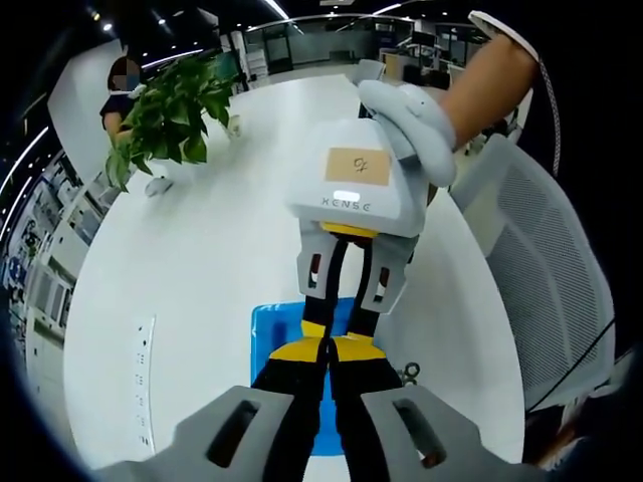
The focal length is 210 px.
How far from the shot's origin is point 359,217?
81 mm

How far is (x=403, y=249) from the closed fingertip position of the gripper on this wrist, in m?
0.076

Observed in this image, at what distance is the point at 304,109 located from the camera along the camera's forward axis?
707mm

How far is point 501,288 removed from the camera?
284 mm

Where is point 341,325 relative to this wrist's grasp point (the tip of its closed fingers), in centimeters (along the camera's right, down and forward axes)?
(1.6, 4.4, 12.8)

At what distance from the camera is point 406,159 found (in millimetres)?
81

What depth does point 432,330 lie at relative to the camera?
0.226m

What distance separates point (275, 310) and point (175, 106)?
0.435 m

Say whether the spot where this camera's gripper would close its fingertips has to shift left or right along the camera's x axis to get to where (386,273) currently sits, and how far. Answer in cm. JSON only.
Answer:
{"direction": "right", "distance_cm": 4.0}

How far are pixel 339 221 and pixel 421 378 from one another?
22.7cm

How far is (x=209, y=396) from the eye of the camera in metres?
0.196

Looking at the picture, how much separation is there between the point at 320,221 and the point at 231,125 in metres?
0.645

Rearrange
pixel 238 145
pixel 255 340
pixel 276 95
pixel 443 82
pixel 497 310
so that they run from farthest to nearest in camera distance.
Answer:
pixel 443 82 > pixel 276 95 > pixel 238 145 > pixel 497 310 > pixel 255 340

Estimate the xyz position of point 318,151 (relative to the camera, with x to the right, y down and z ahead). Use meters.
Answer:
(-0.003, -0.038, 0.084)

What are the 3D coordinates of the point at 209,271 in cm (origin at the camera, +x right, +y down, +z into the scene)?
(-19.3, 5.0, 31.4)

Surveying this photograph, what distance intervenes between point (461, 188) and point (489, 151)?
0.322 ft

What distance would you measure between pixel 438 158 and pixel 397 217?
1.19 inches

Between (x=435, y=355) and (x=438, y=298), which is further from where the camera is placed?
(x=438, y=298)

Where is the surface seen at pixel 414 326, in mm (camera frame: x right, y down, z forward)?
(112, 106, 234)

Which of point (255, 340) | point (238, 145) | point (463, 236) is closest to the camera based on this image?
point (255, 340)

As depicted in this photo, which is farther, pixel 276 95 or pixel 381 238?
pixel 276 95

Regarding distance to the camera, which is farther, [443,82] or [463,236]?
[443,82]

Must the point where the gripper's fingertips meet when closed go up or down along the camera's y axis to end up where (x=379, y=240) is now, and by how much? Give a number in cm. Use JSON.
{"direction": "up", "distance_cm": 6.0}

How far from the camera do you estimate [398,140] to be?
0.255 ft

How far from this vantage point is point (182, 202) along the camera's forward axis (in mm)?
446

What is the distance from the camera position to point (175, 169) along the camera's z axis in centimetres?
48.1

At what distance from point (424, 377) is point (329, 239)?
8.01 inches
